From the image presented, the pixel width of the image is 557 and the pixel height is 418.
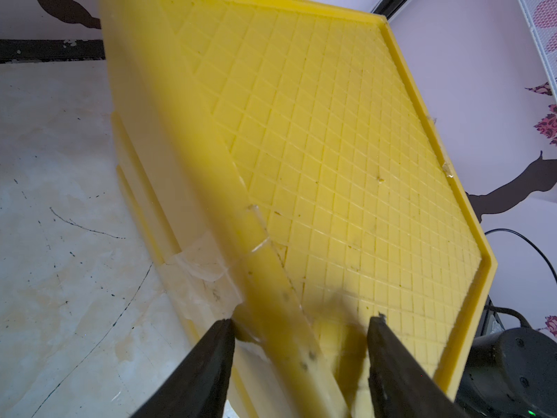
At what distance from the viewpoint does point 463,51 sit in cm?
49.5

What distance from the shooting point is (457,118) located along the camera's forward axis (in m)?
0.550

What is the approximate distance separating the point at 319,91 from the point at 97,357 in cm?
26.9

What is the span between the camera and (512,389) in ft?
0.615

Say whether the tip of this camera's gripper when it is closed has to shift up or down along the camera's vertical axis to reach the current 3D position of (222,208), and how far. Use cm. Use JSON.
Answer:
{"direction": "up", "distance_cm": 4.7}

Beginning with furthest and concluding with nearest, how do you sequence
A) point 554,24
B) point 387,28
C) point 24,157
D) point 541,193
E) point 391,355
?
point 541,193 > point 554,24 > point 24,157 > point 387,28 > point 391,355

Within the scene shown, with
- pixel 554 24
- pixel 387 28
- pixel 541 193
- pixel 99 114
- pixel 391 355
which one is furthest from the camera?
pixel 541 193

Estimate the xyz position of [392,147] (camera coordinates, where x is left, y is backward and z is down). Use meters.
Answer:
(-0.074, -0.145, -0.037)

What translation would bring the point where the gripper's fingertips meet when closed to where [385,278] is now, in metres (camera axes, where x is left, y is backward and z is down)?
(-0.045, -0.015, -0.016)

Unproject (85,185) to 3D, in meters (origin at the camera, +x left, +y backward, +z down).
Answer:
(0.184, -0.238, -0.022)

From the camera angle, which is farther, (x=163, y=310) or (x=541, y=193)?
(x=541, y=193)

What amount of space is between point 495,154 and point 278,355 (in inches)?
27.95

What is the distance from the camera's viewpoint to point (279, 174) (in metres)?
0.092

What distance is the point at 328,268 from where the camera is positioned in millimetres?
96

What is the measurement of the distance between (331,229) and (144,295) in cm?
22.1

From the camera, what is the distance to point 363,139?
0.423ft

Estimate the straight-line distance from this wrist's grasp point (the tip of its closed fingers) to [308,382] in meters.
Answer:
0.026

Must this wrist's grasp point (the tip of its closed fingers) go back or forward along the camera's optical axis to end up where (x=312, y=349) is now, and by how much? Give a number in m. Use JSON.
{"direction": "back", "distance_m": 0.024}

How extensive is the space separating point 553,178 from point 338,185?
67.5 centimetres

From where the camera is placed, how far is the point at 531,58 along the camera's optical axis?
1.391 ft

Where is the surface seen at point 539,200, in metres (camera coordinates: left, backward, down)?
(-0.601, -0.494, -0.018)

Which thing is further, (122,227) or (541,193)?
(541,193)

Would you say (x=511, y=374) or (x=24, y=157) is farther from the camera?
(x=24, y=157)

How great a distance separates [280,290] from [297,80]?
0.091 metres

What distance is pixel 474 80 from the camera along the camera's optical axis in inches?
19.71

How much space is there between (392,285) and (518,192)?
659 mm

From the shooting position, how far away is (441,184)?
17.0 centimetres
